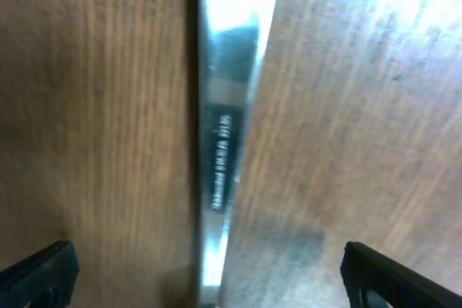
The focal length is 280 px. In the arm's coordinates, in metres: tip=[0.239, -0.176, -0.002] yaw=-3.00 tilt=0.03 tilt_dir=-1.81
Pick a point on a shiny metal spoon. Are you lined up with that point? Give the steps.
Shiny metal spoon: at (234, 20)
Where the gripper would land: (205, 243)
Error right in the picture ≈ 0.007 m
Error up in the picture ≈ 0.073 m
Picture right, in the arm's axes = (cos(yaw), sin(yaw)) = (cos(-3.00), sin(-3.00)) = (-0.990, -0.141)
Picture up, in the arm's axes = (-sin(yaw), cos(yaw)) = (0.141, -0.990)
Move = error right · picture right + error up · picture up = 0.007 · (-0.990, -0.141) + 0.073 · (0.141, -0.990) = (0.003, -0.073) m
New position = tip + move = (0.239, -0.176) + (0.003, -0.073) = (0.242, -0.249) m
Distance to move = √(0.003² + (-0.073)²) = 0.073 m
Lined up (within 0.02 m)? 0.073 ≥ 0.02, so no
